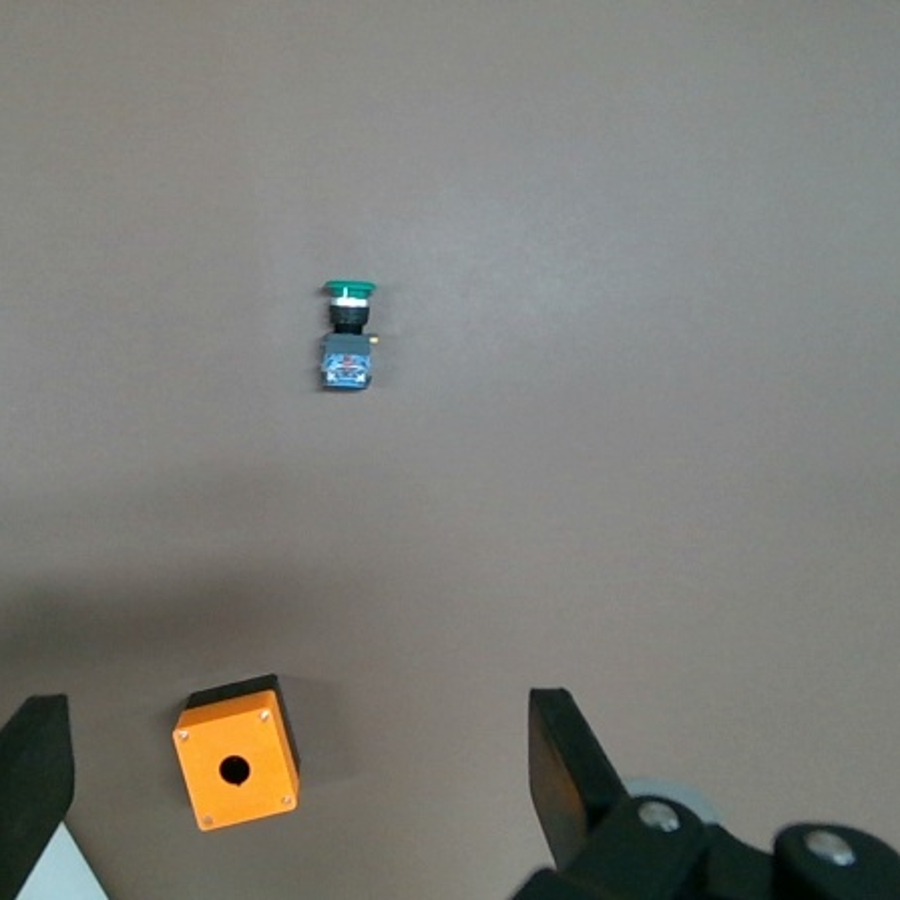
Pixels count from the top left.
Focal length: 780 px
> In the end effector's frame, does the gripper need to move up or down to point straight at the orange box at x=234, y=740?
Shift down.
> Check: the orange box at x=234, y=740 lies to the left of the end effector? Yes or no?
Yes.
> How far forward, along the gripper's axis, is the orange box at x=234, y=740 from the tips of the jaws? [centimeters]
Close to 36.3cm.
